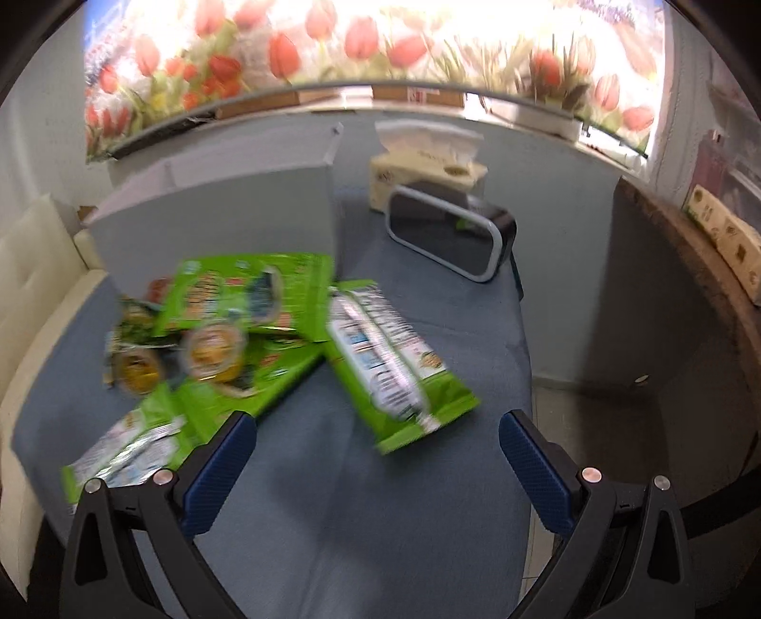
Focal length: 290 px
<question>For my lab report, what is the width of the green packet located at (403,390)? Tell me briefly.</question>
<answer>The green packet located at (403,390): about 6.3 cm.</answer>
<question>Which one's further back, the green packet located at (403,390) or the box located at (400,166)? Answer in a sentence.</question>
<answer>The box is the more distant one.</answer>
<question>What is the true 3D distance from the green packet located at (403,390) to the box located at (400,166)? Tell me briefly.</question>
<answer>Around 26.8 cm, point to point.</answer>
